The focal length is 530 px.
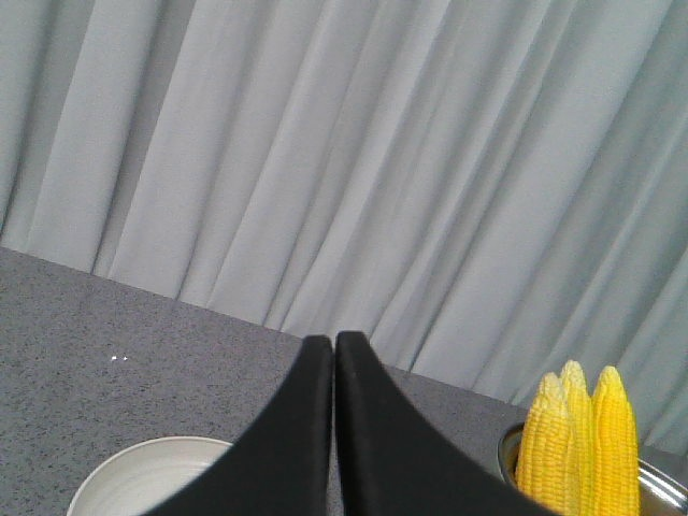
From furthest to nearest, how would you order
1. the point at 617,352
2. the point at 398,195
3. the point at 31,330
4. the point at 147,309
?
the point at 617,352 > the point at 398,195 > the point at 147,309 > the point at 31,330

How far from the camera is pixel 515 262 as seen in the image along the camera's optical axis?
31.03 inches

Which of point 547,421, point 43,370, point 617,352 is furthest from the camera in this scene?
point 617,352

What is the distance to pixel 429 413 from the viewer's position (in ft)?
2.418

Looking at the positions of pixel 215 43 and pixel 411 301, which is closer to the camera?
pixel 215 43

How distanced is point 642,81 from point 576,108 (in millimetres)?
101

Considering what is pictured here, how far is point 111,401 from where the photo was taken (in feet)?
1.718

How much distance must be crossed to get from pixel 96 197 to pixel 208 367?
0.275m

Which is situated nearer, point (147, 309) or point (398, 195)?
point (147, 309)

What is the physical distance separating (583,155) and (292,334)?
0.485 m

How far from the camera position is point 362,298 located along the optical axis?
80.8 cm

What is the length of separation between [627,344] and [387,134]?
0.521m

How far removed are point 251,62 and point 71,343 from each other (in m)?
0.399

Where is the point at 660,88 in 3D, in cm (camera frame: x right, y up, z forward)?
(45.3, 20.5, 74.1)

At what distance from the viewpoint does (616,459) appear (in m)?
0.468

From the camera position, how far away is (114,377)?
0.559m

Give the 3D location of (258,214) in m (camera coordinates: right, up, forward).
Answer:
(-0.099, 0.031, 0.730)

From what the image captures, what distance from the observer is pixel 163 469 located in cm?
44.7

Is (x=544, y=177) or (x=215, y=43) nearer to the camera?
(x=215, y=43)

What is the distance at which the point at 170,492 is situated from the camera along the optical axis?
436mm

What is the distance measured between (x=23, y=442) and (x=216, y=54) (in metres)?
0.471

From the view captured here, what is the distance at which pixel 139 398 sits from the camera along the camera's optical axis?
1.780ft

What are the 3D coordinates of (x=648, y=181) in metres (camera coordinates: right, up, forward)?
(0.451, 0.081, 0.766)
